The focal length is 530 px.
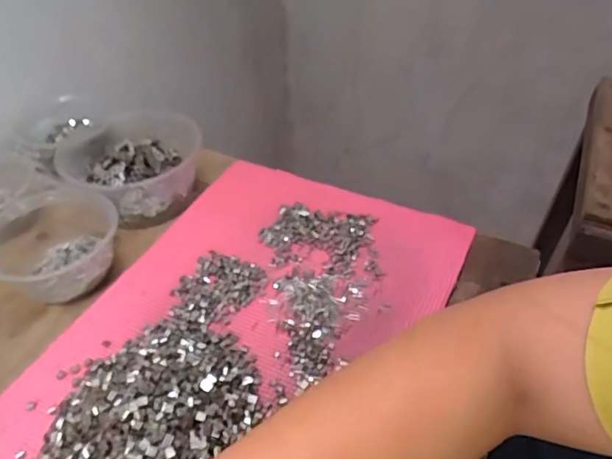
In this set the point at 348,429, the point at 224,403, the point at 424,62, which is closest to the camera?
the point at 348,429

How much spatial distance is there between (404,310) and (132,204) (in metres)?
0.29

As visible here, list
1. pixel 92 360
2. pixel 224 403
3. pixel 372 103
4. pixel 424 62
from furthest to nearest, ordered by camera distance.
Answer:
1. pixel 372 103
2. pixel 424 62
3. pixel 92 360
4. pixel 224 403

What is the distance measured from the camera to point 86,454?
0.34 meters

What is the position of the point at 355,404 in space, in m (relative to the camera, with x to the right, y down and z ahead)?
(0.026, 0.092, 0.279)

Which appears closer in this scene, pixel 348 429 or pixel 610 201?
pixel 348 429

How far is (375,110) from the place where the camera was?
4.529 feet

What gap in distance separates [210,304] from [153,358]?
0.231 feet

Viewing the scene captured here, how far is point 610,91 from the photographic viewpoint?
0.69m

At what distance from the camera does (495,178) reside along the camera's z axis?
4.045 ft

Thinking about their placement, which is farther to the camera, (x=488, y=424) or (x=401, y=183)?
(x=401, y=183)

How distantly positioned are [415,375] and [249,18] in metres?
1.00

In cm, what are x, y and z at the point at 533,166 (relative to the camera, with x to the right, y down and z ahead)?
(50.5, -14.0, 117.2)

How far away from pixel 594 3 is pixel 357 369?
0.84 meters

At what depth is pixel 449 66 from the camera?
111.1 centimetres

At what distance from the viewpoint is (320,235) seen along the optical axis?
505mm

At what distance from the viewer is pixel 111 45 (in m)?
1.17

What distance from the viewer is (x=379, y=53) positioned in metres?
1.16

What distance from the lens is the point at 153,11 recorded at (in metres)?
1.12

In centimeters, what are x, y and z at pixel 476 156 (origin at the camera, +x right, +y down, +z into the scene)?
(37.4, -15.9, 115.8)

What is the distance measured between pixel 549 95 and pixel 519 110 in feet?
0.21

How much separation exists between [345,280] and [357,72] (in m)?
0.92

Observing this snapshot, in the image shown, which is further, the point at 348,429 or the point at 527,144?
the point at 527,144
